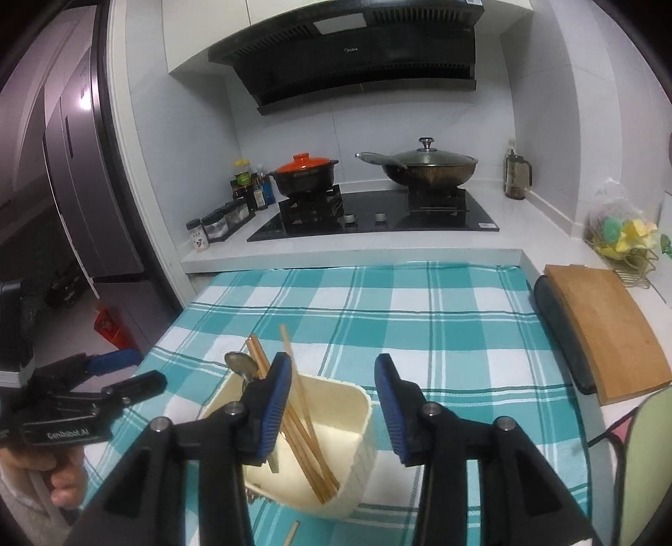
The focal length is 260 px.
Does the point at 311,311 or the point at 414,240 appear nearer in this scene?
the point at 311,311

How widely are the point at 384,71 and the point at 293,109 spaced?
43.2 centimetres

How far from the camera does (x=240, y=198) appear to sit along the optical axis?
100.7 centimetres

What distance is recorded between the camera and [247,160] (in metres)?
1.033

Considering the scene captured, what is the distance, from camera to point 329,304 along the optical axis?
0.534 meters

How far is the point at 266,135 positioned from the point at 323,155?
0.289 meters

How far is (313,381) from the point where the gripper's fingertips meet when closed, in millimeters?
132

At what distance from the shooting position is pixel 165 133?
0.631 meters

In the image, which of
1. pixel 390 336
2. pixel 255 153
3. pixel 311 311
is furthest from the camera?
pixel 255 153

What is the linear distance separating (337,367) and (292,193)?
0.634 m

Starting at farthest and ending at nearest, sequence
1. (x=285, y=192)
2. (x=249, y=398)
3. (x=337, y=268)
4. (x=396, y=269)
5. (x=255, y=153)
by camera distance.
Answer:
(x=255, y=153) > (x=285, y=192) > (x=337, y=268) > (x=396, y=269) > (x=249, y=398)

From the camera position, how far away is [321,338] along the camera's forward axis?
45.7 cm

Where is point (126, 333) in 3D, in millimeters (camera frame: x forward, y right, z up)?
(1275, -1342, -278)

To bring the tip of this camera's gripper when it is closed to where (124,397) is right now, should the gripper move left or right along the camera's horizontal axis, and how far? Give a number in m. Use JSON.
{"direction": "left", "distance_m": 0.141}

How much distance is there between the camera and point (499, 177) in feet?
2.802

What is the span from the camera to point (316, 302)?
54.9cm

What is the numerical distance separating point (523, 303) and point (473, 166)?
43.6 centimetres

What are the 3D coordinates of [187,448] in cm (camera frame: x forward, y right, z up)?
(6.7, -5.0, -5.5)

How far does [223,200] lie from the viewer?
0.976 metres

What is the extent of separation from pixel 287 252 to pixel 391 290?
11.45 inches

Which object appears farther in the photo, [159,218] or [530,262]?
[159,218]

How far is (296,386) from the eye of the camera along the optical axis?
0.858 ft

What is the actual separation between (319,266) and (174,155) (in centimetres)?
67.1

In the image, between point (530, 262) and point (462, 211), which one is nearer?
point (530, 262)

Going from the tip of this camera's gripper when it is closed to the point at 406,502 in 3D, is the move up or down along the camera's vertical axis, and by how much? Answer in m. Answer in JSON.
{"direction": "down", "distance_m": 0.203}

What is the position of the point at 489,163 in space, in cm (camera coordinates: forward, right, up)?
(83.4, 66.2, 53.4)

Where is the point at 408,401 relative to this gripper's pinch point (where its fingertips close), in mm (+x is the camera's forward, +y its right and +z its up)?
(-38, 29, -7)
